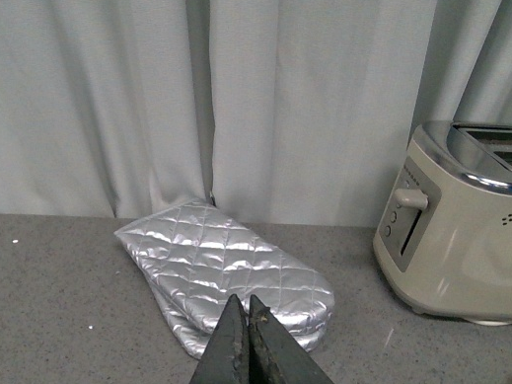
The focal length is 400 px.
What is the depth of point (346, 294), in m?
0.493
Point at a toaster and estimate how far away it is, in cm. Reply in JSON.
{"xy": [444, 240], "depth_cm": 39.9}
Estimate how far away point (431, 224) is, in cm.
40.4
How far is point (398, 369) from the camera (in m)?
0.403
